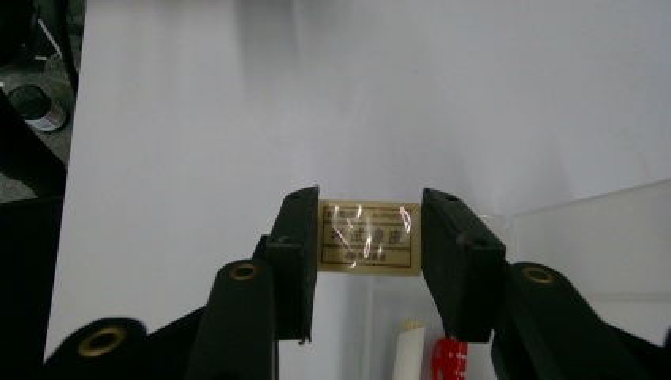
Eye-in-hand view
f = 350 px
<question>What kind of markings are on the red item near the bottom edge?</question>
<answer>spots</answer>
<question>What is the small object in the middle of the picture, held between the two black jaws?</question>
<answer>eraser</answer>
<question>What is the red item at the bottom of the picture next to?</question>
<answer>The red item is next to a white stick-like object.</answer>
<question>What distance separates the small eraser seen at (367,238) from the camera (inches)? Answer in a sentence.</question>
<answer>The distance from the camera to the small eraser seen at (367,238) comes out to 3.8 in.</answer>
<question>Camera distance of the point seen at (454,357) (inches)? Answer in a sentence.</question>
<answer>The camera is separated from the point seen at (454,357) by 6.6 in.</answer>
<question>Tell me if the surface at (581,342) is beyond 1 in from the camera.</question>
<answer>Yes</answer>
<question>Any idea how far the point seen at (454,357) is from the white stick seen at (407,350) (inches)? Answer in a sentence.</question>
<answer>The Euclidean distance from the point seen at (454,357) to the white stick seen at (407,350) measures 0.9 in.</answer>
